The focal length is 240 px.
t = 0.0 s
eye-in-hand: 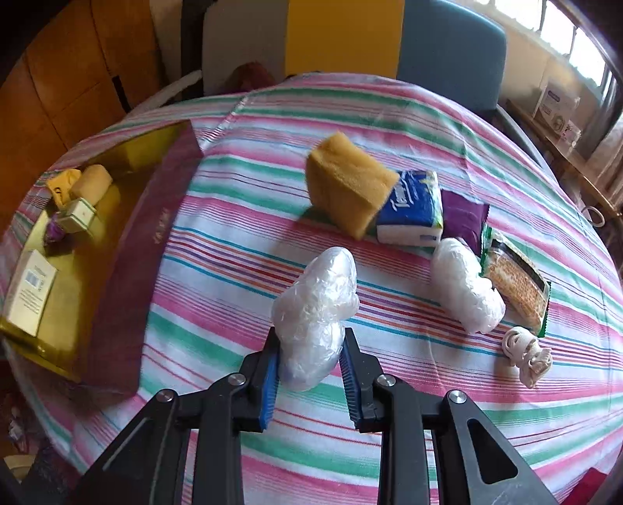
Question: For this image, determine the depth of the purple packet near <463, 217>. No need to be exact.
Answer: 7 inches.

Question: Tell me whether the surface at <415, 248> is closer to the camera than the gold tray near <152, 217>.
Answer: No.

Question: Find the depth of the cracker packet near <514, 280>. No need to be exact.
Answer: 6 inches.

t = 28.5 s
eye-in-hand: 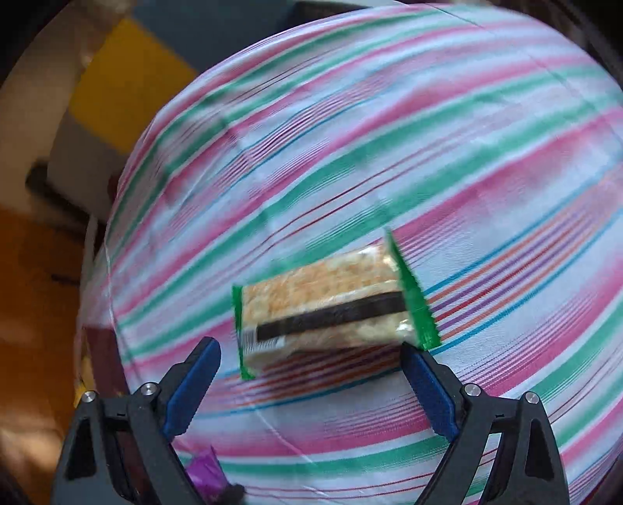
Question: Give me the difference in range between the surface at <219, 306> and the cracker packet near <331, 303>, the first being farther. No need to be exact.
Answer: 3 inches.

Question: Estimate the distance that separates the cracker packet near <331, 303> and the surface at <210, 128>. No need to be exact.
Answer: 9 inches.

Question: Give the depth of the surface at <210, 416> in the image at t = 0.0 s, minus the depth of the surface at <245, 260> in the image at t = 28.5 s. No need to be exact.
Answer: -4 inches.

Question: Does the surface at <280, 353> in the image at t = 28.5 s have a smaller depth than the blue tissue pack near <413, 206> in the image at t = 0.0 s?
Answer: Yes.

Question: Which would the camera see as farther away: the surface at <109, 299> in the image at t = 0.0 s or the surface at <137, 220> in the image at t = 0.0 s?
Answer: The surface at <137, 220> in the image at t = 0.0 s.

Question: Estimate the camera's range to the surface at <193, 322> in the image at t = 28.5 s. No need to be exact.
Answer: 7 inches.

